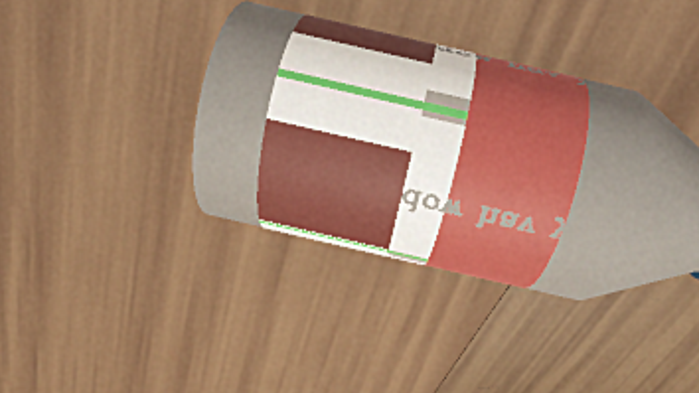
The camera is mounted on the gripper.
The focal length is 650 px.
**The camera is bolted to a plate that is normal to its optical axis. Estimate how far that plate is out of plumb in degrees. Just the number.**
61

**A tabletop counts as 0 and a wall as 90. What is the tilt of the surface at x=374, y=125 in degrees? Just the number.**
32

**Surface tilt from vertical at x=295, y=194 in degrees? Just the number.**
80

